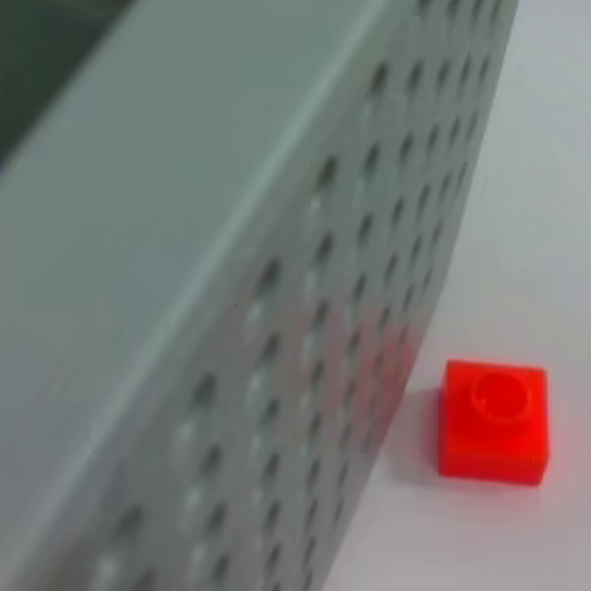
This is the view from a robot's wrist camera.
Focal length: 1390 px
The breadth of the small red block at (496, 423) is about 0.7 inches.
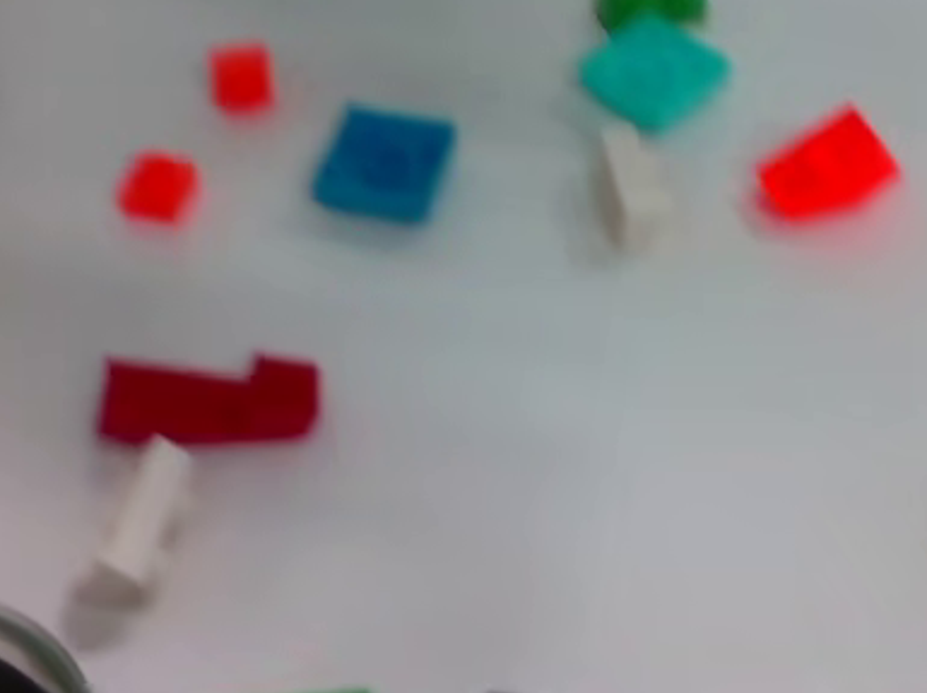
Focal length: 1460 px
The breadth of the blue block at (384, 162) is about 1.3 inches.
